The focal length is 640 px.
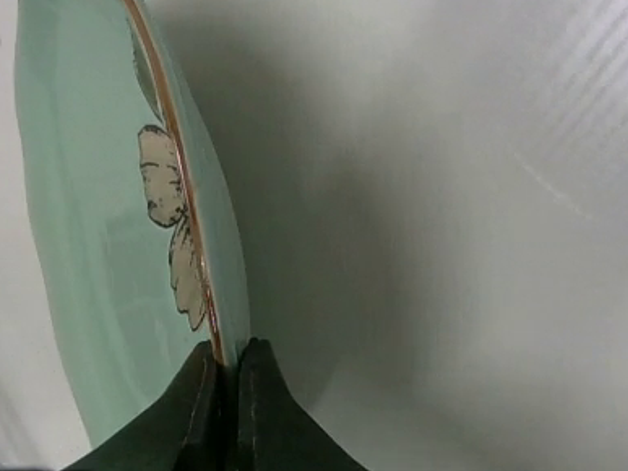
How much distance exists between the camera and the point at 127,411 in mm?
223

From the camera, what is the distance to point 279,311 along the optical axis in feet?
0.66

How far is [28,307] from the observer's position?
1.137 ft

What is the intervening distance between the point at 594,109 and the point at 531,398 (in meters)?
0.06

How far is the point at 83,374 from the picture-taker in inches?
9.35

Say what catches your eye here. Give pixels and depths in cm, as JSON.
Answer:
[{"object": "round pale green plate", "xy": [94, 155], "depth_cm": 21.2}]

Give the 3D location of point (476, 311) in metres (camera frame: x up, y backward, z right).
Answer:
(-0.018, -0.155, 0.038)

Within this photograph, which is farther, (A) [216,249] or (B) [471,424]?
(B) [471,424]

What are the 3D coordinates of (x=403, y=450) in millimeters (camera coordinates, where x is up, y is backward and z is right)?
(-58, -173, 24)

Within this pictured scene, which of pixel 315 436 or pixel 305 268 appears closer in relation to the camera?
pixel 315 436

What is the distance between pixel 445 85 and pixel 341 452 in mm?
101

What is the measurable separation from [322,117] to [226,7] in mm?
54

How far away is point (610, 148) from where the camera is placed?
0.13 meters

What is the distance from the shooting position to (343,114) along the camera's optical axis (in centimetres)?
17.5

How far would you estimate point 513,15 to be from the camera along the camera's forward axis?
0.465ft

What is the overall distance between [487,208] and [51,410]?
0.29 meters

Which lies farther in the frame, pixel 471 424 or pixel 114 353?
pixel 114 353

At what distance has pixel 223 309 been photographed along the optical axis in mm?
128
